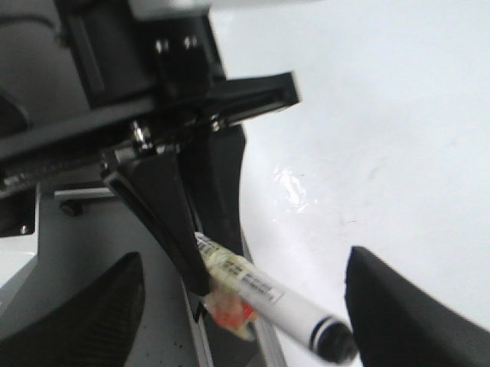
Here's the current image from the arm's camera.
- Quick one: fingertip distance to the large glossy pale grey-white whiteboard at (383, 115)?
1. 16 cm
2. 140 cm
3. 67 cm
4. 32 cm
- 4
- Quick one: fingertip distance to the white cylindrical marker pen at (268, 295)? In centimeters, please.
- 1 cm.
